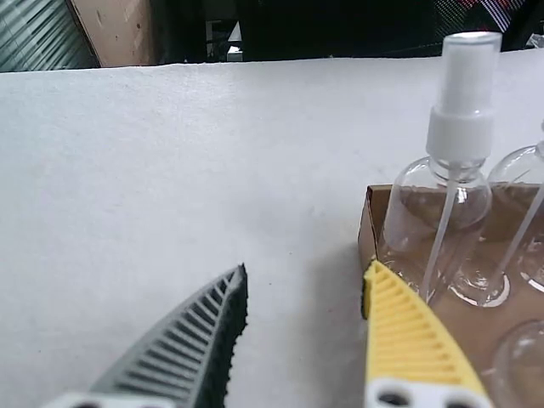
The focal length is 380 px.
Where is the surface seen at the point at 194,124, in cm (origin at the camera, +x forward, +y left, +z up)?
(35.8, 7.3, 7.6)

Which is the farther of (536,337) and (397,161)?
(397,161)

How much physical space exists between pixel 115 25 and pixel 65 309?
3.396 ft

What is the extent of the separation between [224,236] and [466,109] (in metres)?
0.175

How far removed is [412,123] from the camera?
0.352 meters

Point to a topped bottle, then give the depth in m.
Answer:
(455, 178), 0.161 m

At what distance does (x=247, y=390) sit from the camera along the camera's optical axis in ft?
0.661

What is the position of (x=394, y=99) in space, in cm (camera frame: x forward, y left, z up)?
(37.8, -12.0, 10.5)

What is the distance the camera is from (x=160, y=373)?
3.21 inches

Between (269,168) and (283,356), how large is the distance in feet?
0.505

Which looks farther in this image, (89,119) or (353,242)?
(89,119)

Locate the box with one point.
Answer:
(369, 223)

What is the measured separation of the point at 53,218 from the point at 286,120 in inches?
8.28

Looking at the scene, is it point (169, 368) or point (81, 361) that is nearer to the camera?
point (169, 368)

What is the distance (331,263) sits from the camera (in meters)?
0.253

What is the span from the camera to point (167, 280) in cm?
24.8

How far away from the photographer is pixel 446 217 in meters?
0.168

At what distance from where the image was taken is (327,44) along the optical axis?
1.935 feet

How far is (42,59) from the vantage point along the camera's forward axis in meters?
0.883
